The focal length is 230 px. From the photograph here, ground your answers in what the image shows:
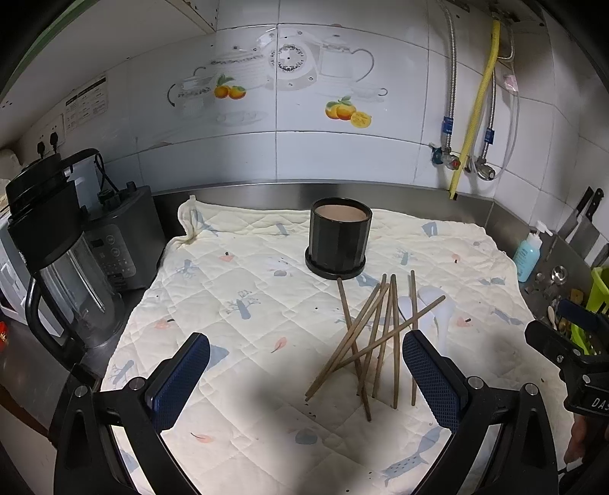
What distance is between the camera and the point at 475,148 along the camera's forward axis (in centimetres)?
42.7

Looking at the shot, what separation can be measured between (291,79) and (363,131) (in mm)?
186

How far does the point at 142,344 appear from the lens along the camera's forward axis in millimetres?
269

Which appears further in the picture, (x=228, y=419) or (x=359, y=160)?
(x=359, y=160)

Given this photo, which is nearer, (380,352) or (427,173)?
(380,352)

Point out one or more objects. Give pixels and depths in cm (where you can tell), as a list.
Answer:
- blender (64, 262)
- grey appliance (121, 236): 29.5 cm
- black round holder (338, 236): 35.4 cm
- cloth (247, 274): 40.3 cm

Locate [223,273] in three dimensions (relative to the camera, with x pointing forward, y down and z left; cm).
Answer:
(40.3, 1.6, 14.5)

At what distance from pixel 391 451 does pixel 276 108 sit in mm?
571

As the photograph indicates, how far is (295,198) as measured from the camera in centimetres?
48.7

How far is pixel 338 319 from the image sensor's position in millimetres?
332

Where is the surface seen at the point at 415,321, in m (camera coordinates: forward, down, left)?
(0.314, 0.085, -0.163)

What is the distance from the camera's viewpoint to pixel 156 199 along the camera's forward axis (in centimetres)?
44.1

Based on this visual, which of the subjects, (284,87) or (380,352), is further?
(284,87)

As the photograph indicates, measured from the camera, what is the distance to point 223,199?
18.55 inches

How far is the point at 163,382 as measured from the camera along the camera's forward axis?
66mm

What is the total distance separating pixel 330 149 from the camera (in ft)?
1.49

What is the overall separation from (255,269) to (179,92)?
1.340ft

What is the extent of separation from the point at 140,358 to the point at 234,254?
0.27m
